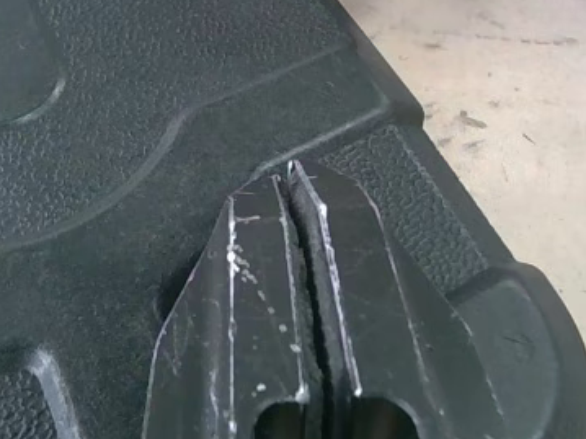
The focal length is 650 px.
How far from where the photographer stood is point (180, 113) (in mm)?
114

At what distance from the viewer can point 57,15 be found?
12.3 cm

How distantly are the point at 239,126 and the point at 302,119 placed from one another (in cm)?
1.2

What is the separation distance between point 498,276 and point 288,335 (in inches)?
2.28

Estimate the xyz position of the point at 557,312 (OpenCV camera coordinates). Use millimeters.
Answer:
(43, 15, 111)

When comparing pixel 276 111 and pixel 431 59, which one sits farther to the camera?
pixel 431 59

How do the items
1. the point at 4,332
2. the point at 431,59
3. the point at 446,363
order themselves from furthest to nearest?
the point at 431,59 → the point at 4,332 → the point at 446,363

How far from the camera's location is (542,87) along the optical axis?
183 millimetres

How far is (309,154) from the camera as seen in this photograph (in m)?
0.115

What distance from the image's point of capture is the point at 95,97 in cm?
11.4

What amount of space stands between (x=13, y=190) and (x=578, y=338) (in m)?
0.095

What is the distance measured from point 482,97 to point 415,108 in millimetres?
60

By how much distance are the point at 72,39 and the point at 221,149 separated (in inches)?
1.54

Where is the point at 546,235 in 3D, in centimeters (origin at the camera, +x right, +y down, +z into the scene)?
(6.0, 0.3, 16.0)

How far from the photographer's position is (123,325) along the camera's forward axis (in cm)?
9.2

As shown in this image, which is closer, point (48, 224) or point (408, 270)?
point (408, 270)

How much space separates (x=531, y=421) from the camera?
100 millimetres

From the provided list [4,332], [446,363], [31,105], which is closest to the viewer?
[446,363]

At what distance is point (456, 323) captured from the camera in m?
0.069

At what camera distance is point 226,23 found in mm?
126

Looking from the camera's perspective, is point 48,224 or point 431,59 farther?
point 431,59

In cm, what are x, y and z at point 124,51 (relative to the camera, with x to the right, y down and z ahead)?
(-3.2, -3.2, 12.0)
